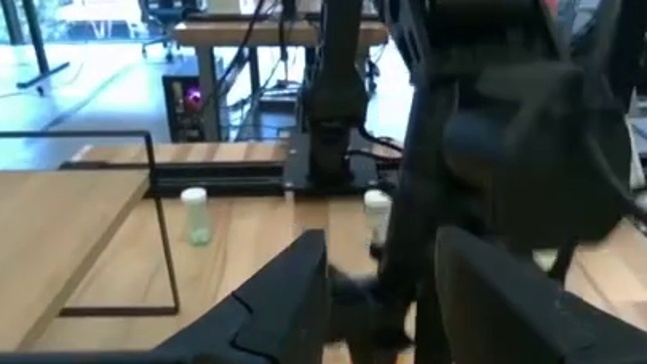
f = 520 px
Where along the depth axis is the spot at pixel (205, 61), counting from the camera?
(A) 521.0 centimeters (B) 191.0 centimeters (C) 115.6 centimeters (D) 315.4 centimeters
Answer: B
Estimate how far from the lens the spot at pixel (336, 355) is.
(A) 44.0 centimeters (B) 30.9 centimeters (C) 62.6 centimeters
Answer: A
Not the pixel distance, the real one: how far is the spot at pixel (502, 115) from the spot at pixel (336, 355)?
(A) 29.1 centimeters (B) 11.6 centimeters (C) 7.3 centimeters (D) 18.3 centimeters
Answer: A
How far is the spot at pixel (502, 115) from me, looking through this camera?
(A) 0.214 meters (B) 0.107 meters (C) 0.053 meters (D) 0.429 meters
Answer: A
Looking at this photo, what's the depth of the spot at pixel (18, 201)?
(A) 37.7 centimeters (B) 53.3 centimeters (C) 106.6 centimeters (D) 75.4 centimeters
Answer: A
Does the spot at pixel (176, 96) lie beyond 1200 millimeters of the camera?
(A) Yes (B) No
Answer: A
